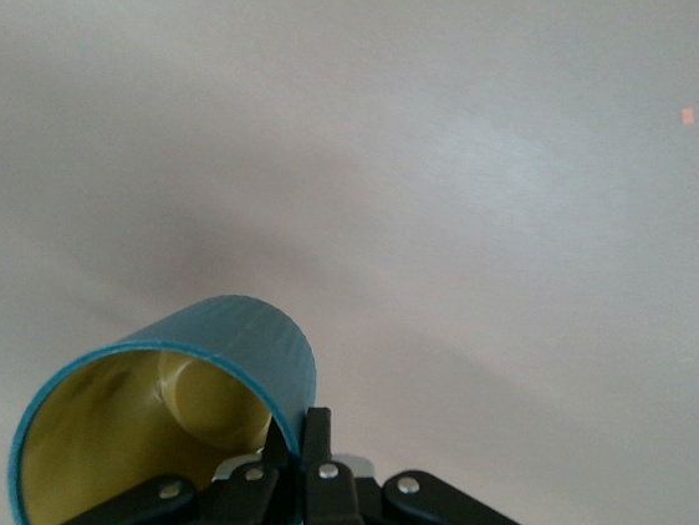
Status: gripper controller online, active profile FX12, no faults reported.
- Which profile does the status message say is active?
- The active profile is FX12.
- Guess how far the cup at (x=245, y=357) is from the lens. In m, please. No need to be exact.
- Somewhere near 0.14 m.
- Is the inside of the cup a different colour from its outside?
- Yes, it is different.
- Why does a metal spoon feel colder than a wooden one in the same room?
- Metal conducts heat away from your hand faster than wood does.
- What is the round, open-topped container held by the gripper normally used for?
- Holding drinks
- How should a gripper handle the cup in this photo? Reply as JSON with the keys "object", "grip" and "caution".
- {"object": "cup", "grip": "pinch the wall firmly but gently", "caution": "avoid squeezing hard, and keep it upright if it holds liquid"}
- Camera-to-point at (x=605, y=371) range (m)? No need to be exact.
- 0.40 m, roughly.
